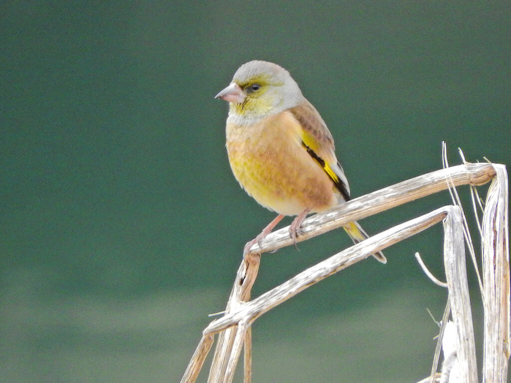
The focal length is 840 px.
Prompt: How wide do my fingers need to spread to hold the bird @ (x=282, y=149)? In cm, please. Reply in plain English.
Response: A gripper closing on the bird @ (x=282, y=149) needs an opening of about 5.5 cm.

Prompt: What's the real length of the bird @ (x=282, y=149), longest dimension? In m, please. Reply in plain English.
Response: Based on the photo, the length of the bird @ (x=282, y=149) is estimated at 0.128 m.

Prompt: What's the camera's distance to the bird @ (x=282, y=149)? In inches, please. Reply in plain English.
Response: From the viewpoint of this photo, the bird @ (x=282, y=149) is 17.1 in away.

